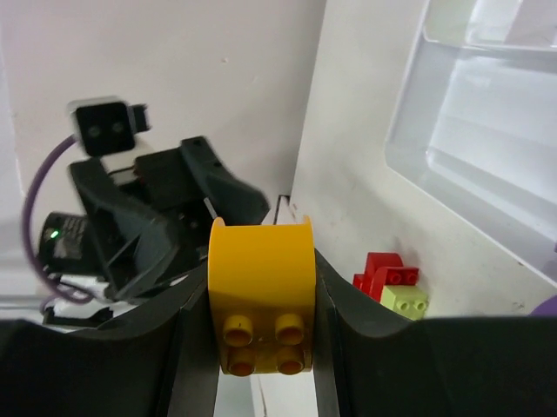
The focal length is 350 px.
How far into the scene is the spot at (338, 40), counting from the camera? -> The distance between the camera and the spot at (338, 40) comes out to 53.1 centimetres.
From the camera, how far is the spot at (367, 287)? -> The distance from the camera to the spot at (367, 287) is 32.5 centimetres.
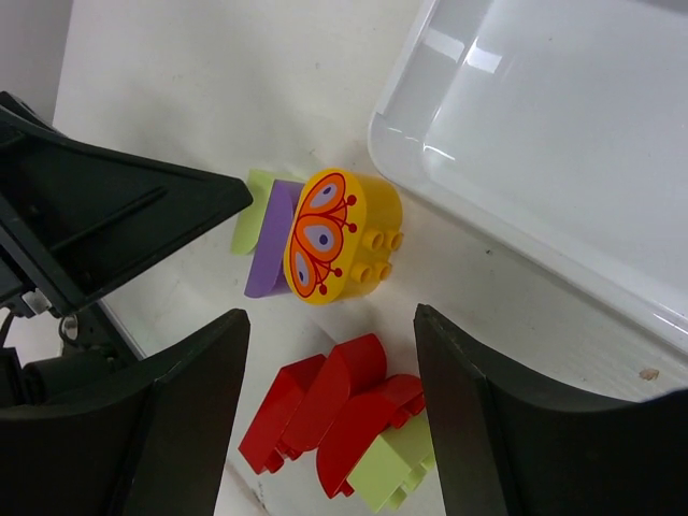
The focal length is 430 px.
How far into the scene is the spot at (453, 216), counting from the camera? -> The distance between the camera and the spot at (453, 216) comes out to 18.5 centimetres.
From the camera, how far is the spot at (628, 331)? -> The distance from the camera to the spot at (628, 331) is 14.9 centimetres.
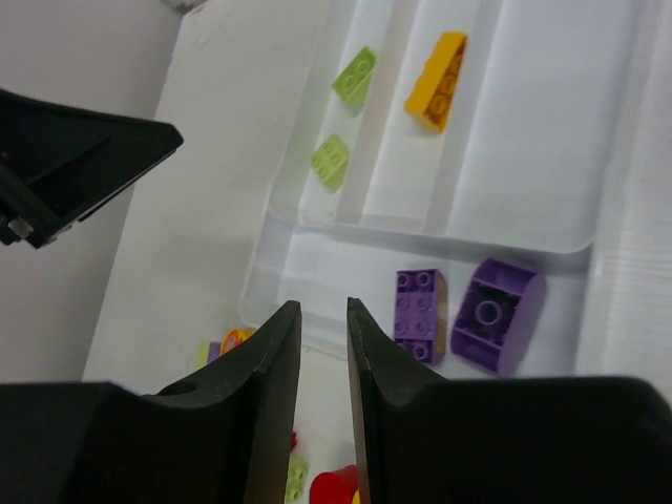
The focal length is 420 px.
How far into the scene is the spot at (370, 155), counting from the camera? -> The distance between the camera and the spot at (370, 155) comes out to 34.6 centimetres.
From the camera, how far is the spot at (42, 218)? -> The distance from the camera to the spot at (42, 218) is 19.3 centimetres.
